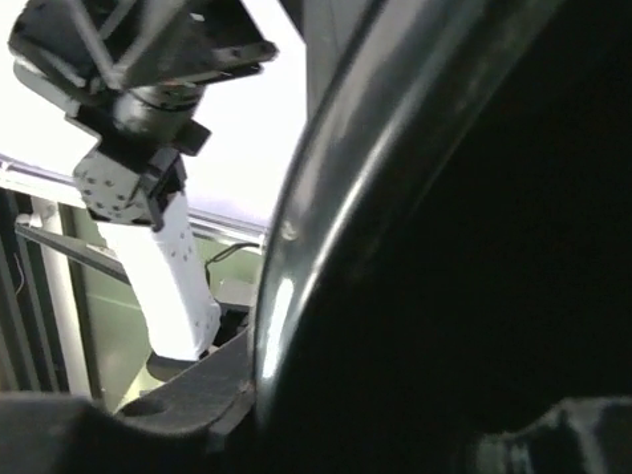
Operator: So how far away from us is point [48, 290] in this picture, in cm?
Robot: approximately 357.9 cm
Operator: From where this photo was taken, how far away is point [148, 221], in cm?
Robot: approximately 45.3 cm
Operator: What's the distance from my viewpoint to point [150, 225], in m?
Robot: approximately 0.455 m
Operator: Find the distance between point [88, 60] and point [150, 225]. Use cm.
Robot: approximately 13.2 cm
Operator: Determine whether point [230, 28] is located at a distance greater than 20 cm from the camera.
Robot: yes
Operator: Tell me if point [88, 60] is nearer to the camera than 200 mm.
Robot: no
